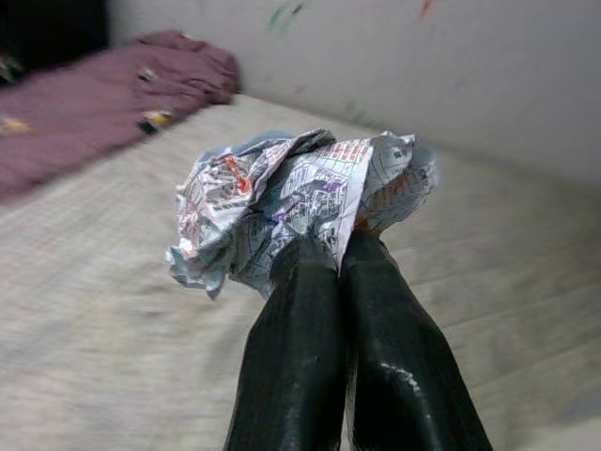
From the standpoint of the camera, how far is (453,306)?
633 millimetres

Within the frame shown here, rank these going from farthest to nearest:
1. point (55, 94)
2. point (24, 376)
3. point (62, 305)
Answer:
point (55, 94) > point (62, 305) > point (24, 376)

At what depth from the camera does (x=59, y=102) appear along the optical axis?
3.195ft

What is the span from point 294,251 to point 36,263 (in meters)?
0.623

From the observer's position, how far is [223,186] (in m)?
0.120

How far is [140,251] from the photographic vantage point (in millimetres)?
624

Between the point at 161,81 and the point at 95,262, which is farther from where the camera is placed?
the point at 161,81

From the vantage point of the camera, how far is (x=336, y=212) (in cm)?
10.0

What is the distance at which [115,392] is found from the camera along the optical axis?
433 mm

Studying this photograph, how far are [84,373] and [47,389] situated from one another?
1.43 inches

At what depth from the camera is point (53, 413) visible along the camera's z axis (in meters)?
0.405

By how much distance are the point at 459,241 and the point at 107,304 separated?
2.197 ft

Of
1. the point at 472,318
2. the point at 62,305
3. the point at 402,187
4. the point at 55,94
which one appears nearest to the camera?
the point at 402,187

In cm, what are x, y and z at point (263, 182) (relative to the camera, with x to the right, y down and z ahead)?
(-1.1, -1.2, 11.8)

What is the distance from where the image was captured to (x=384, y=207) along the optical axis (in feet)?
0.386

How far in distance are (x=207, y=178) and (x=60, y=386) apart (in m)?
0.437

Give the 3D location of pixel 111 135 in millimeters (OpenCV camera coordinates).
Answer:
(-444, -204, 894)

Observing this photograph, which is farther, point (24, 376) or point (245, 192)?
point (24, 376)

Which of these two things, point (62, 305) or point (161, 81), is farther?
point (161, 81)

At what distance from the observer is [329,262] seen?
0.271 ft

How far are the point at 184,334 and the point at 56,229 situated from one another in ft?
1.024

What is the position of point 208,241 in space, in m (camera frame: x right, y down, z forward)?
(-0.027, 0.005, 0.114)

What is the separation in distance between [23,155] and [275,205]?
34.46 inches
